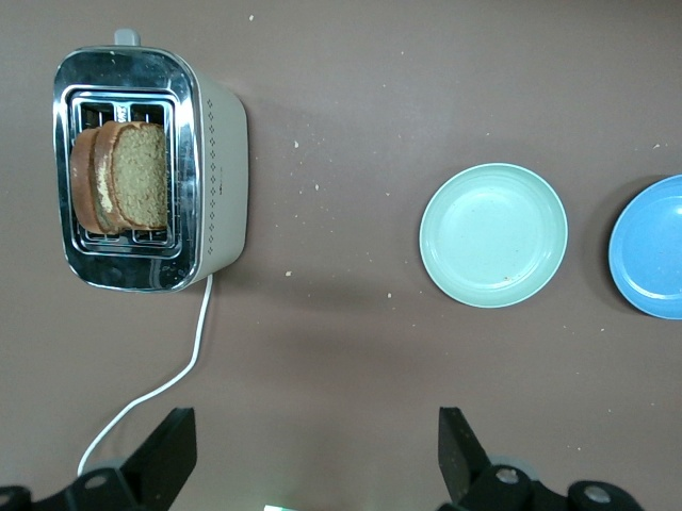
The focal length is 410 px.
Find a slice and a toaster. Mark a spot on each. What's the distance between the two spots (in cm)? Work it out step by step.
Slice: pixel (131, 180), depth ≈ 40.1 cm
Toaster: pixel (122, 82), depth ≈ 40.2 cm
Offset across the image ≈ 9.7 cm
Depth offset = 40.2 − 40.1 = 0.1 cm
Straight-line distance = √(offset across the image² + depth offset²) = √(9.7² + 0.1²) = 9.7 cm
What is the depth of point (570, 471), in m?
0.633
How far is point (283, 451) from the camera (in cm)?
66.2
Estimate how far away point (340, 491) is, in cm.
66.8
